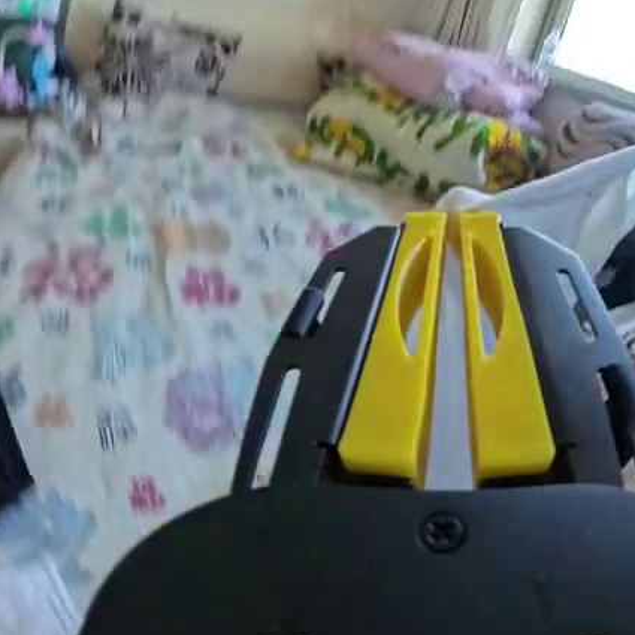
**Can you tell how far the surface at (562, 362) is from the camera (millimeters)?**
Around 70mm.

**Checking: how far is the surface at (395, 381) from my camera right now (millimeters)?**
Around 79mm.

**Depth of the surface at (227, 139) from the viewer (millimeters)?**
Around 1528mm.

